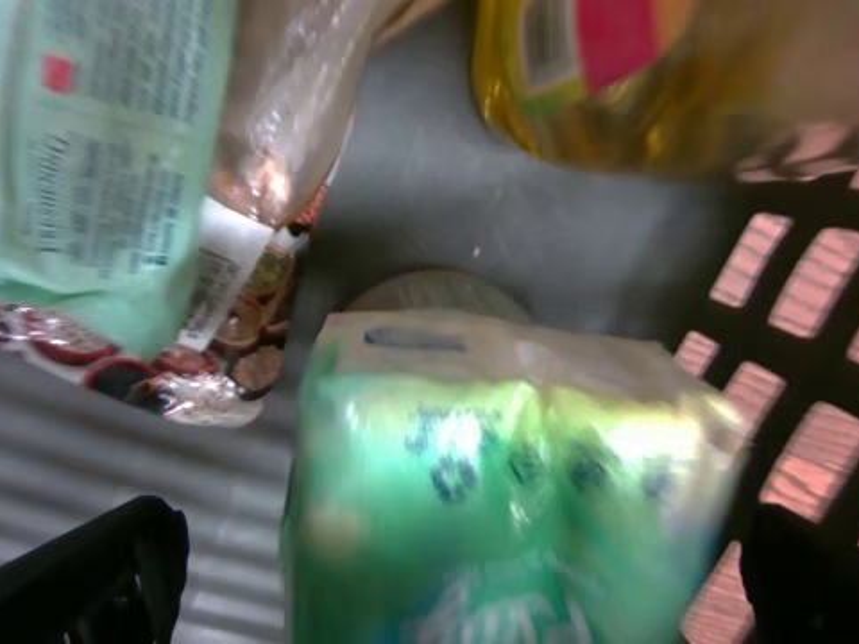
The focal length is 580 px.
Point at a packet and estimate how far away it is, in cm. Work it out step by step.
Location: (518, 464)
Opposite edges: (292, 477), (736, 477)
Size in pixels = 736 − 292 = 444 px
Real size ≈ 5.0 cm
Depth = focal length × real size / size in pixels = 580 × 5.0 / 444 = 6.5 cm
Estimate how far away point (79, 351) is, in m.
0.142
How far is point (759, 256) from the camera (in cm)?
15.2
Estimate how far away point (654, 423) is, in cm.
6.4
